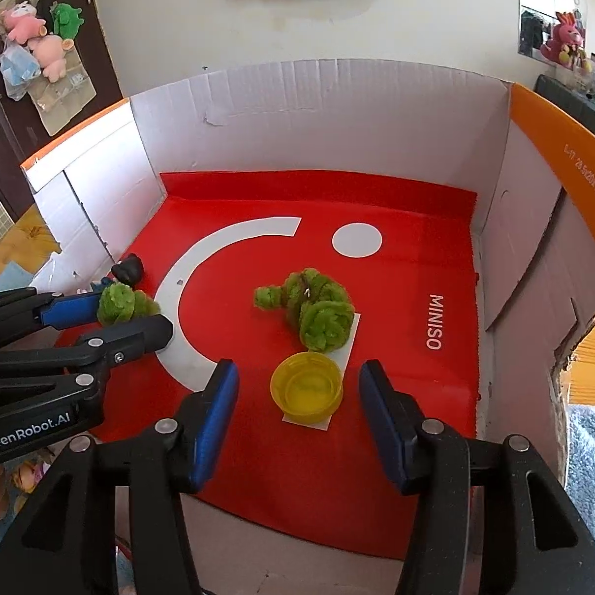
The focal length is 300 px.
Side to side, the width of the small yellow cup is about 30 mm.
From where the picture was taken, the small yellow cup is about 126 mm away.
